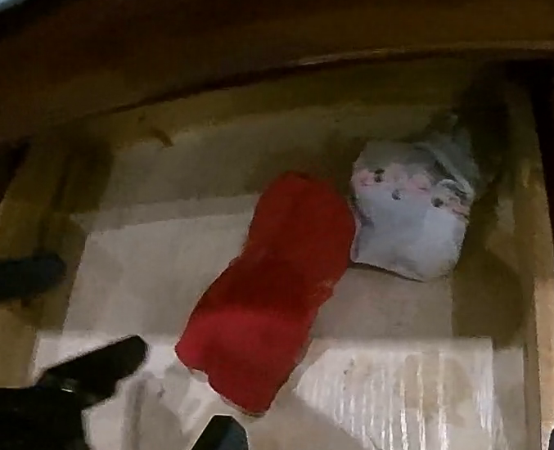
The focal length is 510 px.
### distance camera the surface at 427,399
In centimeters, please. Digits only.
22.6

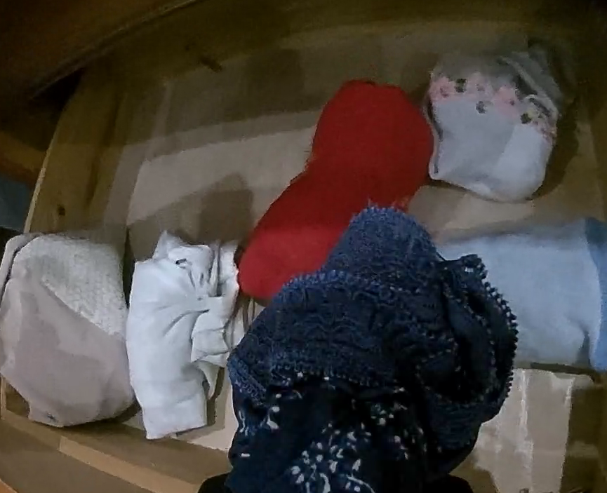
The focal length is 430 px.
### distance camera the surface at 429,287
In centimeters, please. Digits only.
8.8

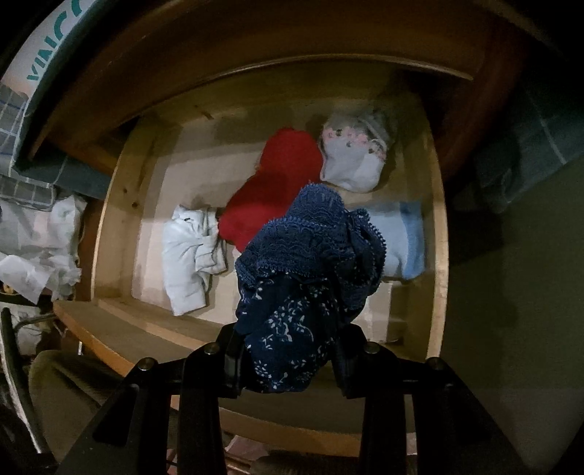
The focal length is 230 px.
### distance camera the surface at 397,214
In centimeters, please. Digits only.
15.6

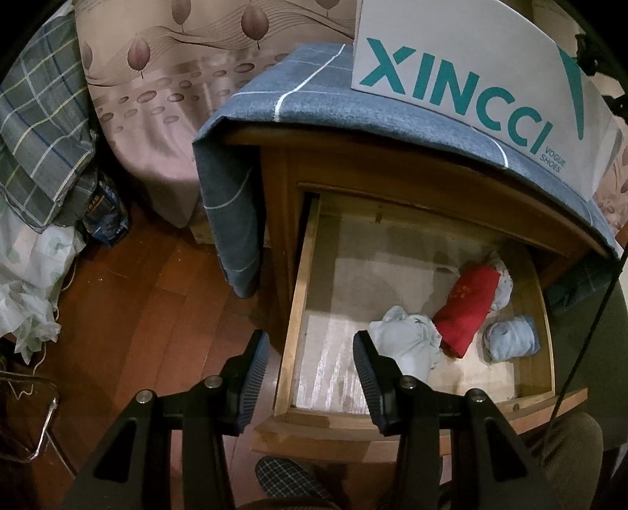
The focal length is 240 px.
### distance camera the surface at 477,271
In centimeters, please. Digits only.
25.3

